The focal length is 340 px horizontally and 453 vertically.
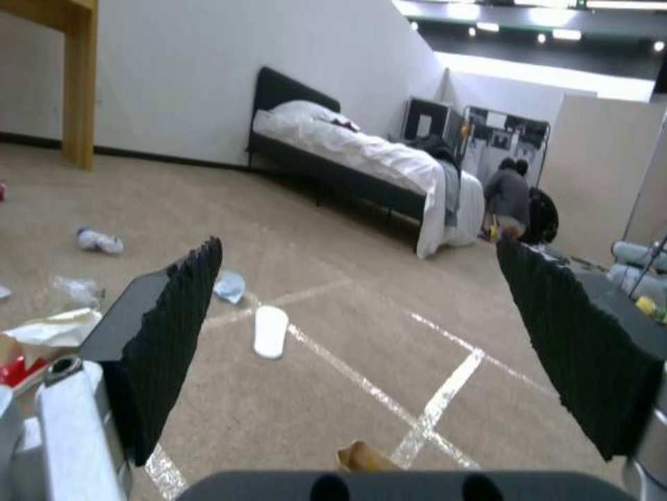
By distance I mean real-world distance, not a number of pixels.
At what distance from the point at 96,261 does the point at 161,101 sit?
192.3 centimetres

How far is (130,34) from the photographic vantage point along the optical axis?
2457 mm

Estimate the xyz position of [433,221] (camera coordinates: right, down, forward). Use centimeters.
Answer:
(71.5, -15.2, 244.8)

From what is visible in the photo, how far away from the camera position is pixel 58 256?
111.3cm

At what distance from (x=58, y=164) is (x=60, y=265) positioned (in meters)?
1.258

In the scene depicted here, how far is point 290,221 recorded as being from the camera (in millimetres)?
2341

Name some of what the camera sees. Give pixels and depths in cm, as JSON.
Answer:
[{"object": "wooden tabletop leg", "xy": [80, 81], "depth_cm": 203.8}, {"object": "white-sheeted bed", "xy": [361, 156], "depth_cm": 280.1}]

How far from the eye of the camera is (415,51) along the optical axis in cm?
612.8

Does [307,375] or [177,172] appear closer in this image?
[307,375]

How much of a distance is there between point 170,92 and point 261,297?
2162 mm

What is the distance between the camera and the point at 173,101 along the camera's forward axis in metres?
2.811

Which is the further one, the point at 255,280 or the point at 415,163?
the point at 415,163

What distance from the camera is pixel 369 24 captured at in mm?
4804

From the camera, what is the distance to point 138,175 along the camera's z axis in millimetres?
2304

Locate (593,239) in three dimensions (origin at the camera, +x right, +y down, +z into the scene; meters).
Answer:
(3.901, -0.116, 5.054)

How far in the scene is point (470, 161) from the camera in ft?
18.215

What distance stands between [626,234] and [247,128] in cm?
538.8

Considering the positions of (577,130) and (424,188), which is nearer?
(424,188)
